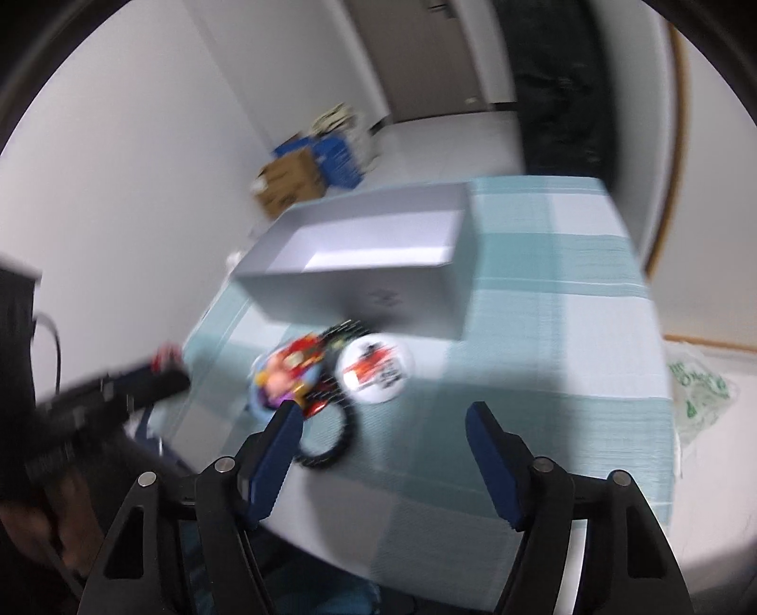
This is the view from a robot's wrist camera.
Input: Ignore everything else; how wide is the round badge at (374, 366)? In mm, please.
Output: Approximately 43 mm.
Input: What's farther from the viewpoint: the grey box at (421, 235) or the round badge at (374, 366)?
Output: The grey box.
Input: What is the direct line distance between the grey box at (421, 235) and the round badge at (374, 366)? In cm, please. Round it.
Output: Approximately 13 cm.
